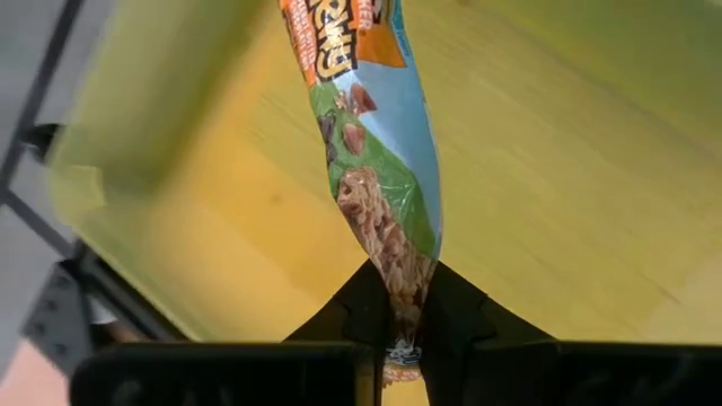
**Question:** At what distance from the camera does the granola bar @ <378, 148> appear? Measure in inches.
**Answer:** 3.3 inches or so.

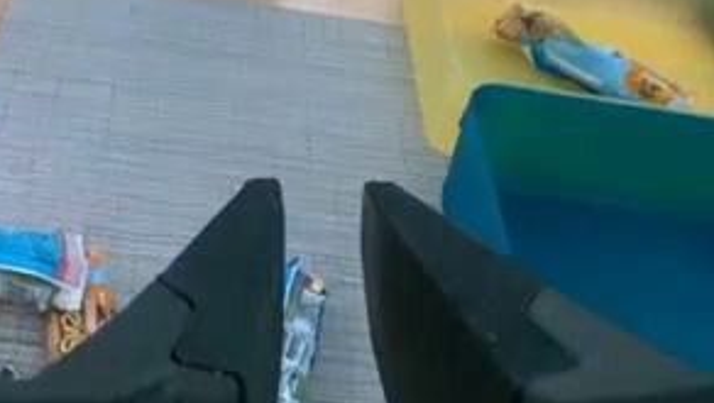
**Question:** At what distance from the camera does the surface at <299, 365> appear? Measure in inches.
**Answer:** 13.0 inches or so.

